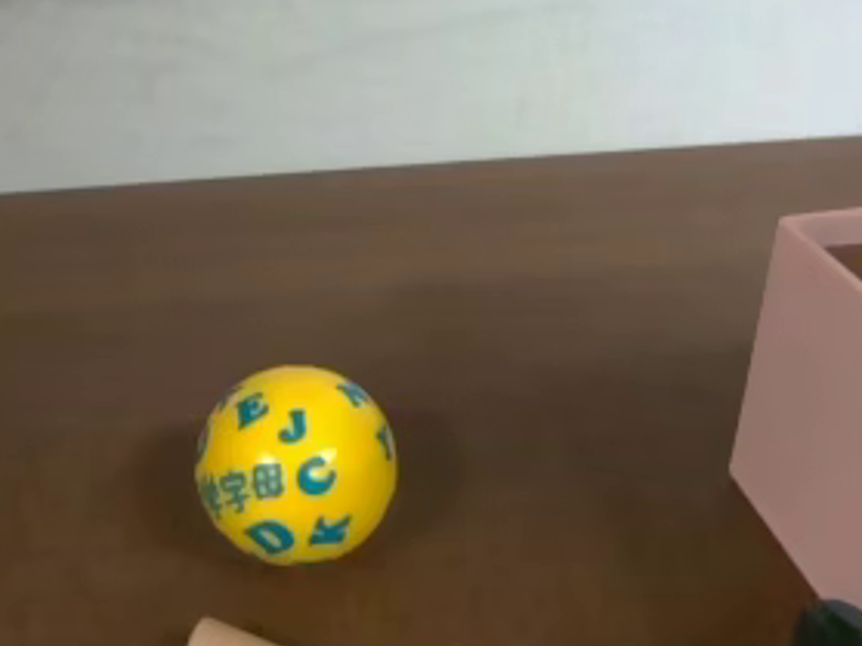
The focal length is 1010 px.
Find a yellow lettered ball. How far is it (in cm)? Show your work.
Location: (295, 468)
Edges: (295, 366), (295, 564)
Span in the image = 564 - 366 = 198 px
True span ≈ 6.4 cm
Distance from the camera = focal length × true span / span in the image = 1010 × 6.4 / 198 = 32.6 cm
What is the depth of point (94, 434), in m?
0.41
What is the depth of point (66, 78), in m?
0.58
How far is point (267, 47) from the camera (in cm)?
58.3
